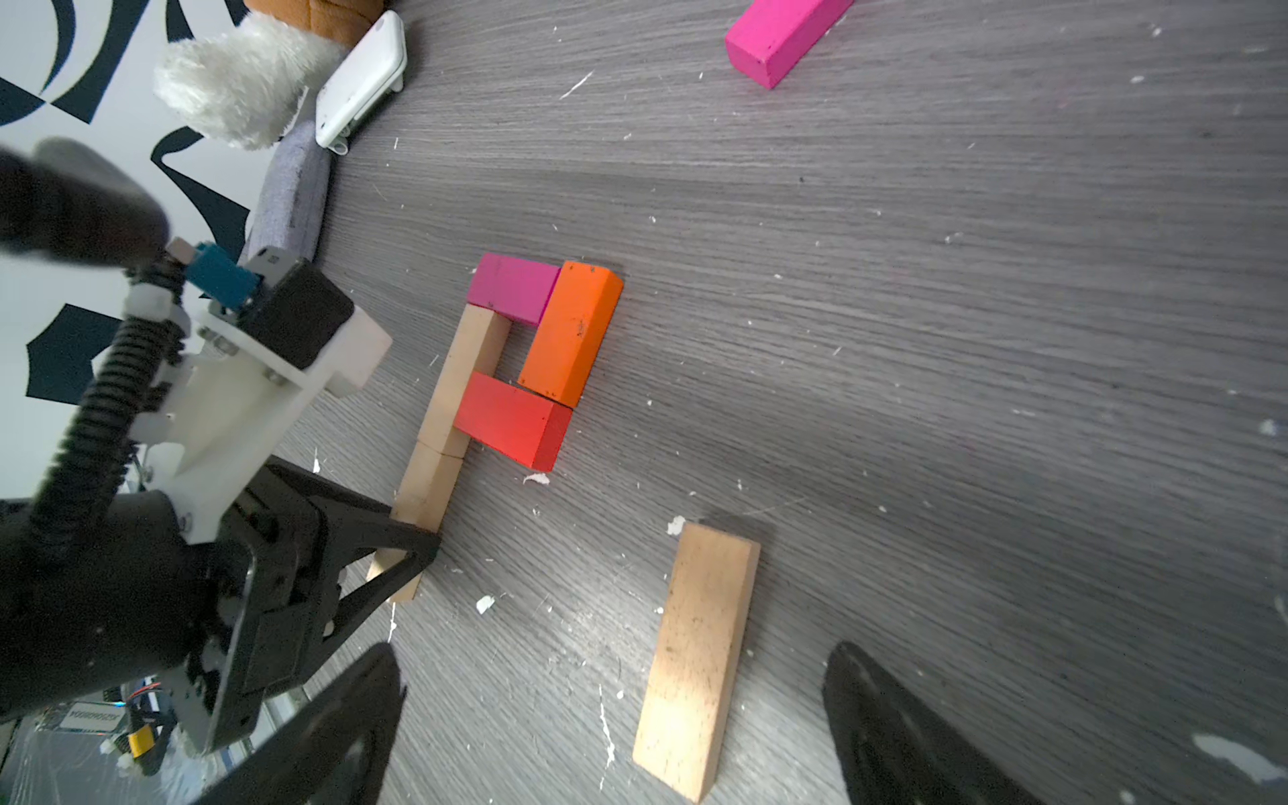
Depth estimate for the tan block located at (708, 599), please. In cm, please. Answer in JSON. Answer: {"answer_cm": 14.7}
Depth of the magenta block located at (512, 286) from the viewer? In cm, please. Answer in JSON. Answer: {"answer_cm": 23.2}
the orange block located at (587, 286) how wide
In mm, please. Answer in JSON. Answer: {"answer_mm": 31}
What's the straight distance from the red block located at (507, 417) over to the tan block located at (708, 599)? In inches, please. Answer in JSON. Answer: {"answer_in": 4.7}
